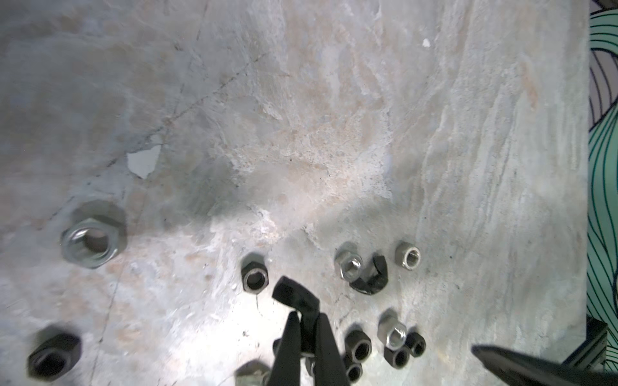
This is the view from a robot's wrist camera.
The small black hex nut located at (294, 295) lies at roughly 0.089 m from the camera.
Depth comparison of the spot at (402, 265) and the spot at (168, 263): the farther is the spot at (402, 265).
Seen from the camera, the spot at (462, 344) lies at a depth of 0.252 m.
From the camera's viewpoint, the farther of the spot at (198, 210) and the spot at (368, 229) is the spot at (368, 229).
Comparing how far the spot at (420, 187) and the spot at (293, 52) are from the camera, the farther is the spot at (420, 187).
The segment joining the small black hex nut located at (294, 295) and the spot at (402, 265) has a length of 0.147 m.
